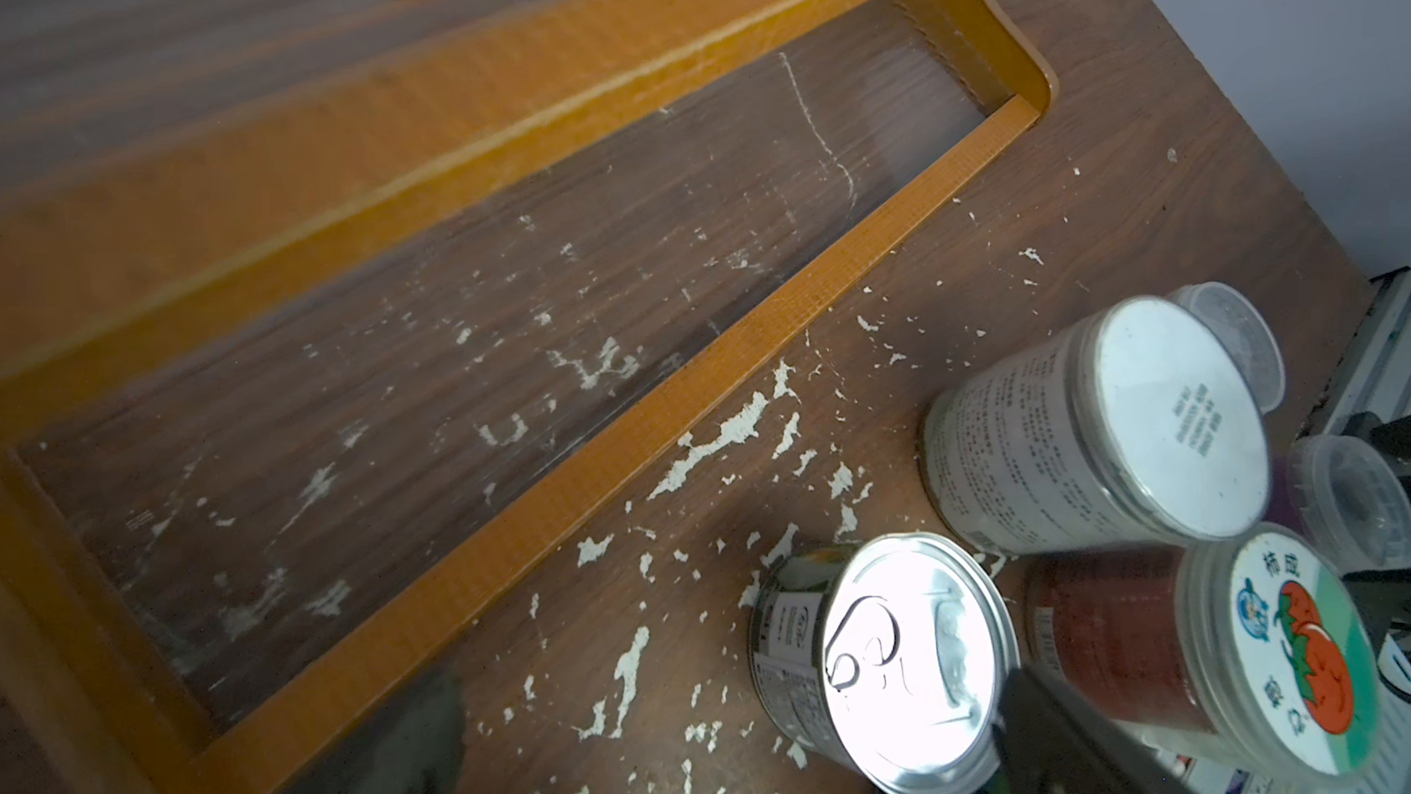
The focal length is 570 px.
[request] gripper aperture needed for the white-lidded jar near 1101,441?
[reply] 8.0 cm
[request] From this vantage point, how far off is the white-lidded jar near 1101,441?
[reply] 19.2 cm
